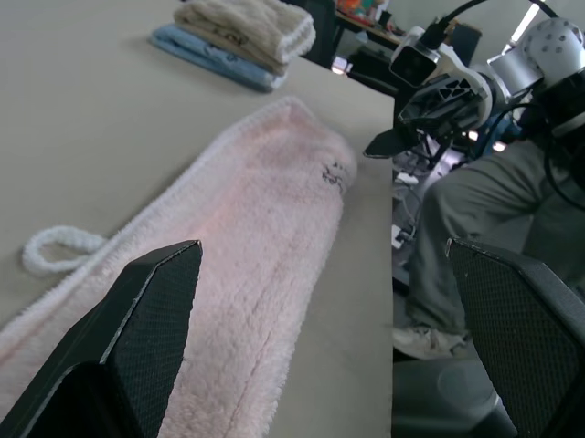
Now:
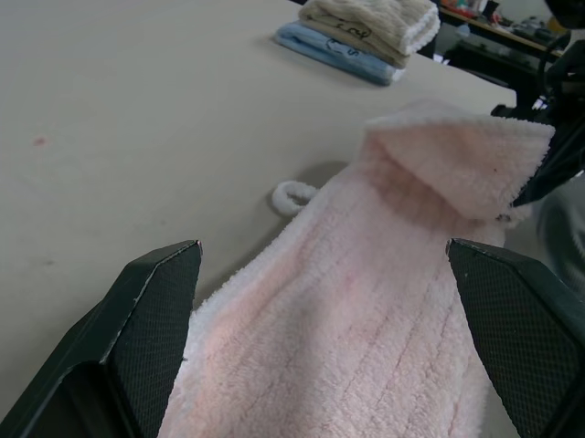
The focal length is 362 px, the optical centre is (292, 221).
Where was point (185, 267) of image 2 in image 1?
on the gripper
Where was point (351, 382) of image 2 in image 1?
hidden
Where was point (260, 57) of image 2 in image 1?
[131, 61]
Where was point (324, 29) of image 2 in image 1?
[201, 34]
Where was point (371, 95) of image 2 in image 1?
[249, 102]
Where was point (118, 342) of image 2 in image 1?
on the gripper
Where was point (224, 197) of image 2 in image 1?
[52, 219]
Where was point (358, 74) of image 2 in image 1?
[239, 80]
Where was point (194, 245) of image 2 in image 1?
on the gripper
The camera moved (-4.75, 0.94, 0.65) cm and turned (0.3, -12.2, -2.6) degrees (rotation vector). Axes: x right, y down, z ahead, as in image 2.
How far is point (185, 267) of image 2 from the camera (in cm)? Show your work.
Match in image 1: it moves with the camera, so can't triangulate
Depth: about 9.2 cm
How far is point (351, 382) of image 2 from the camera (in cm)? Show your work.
Match in image 1: hidden, so can't triangulate
Depth: about 13.0 cm
